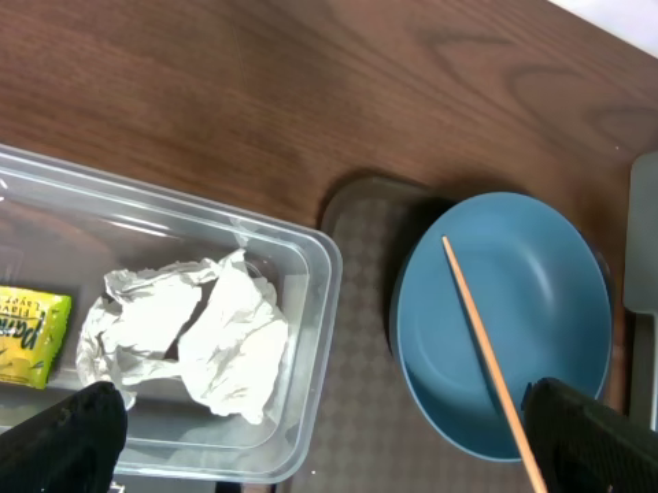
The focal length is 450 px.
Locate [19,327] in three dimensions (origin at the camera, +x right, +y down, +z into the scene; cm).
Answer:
(-18.8, 4.9, 26.4)

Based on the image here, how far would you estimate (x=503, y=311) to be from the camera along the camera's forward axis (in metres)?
0.396

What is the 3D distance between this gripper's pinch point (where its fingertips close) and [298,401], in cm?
15.8

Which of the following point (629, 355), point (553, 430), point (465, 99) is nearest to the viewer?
point (553, 430)

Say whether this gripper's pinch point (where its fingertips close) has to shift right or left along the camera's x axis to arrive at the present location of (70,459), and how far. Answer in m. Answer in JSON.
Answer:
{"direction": "left", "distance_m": 0.042}

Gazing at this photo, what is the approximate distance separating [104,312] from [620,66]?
0.557 meters

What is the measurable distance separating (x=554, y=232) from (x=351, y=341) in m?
0.195

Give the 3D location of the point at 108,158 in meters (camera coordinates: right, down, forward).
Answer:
(-0.151, -0.061, 0.302)

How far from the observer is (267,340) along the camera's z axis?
26.8 centimetres

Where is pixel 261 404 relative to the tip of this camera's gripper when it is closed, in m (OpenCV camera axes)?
(-0.038, 0.059, 0.166)

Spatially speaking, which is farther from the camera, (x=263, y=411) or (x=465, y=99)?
(x=465, y=99)

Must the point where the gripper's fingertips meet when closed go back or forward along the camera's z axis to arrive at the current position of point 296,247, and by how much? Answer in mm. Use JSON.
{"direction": "forward", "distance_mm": 157}

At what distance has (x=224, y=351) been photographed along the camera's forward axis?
0.278 m

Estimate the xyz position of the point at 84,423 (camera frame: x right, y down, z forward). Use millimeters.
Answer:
(-45, 32, 80)

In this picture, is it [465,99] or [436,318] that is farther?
[465,99]

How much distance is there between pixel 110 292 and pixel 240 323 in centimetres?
7.9

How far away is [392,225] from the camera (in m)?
0.370

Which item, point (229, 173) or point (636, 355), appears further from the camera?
point (636, 355)

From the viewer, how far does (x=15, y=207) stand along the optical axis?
0.277 meters

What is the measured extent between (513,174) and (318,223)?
201 millimetres

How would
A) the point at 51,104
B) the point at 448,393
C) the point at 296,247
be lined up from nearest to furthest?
1. the point at 296,247
2. the point at 51,104
3. the point at 448,393

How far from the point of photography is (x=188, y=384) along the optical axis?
0.921 feet

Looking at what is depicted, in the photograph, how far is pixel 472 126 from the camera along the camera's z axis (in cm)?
41.0

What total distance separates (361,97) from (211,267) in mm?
193

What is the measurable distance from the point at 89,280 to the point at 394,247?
0.226 metres

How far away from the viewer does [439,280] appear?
14.72 inches

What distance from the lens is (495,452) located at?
327 mm
